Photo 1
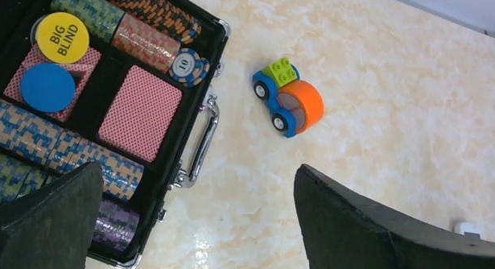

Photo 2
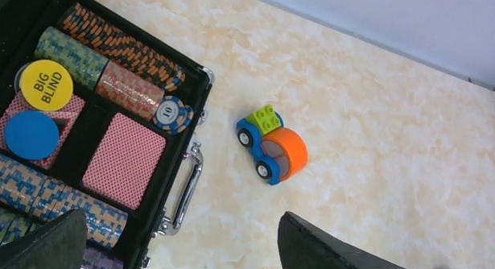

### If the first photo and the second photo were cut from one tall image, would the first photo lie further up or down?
down

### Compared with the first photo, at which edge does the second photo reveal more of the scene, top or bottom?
top

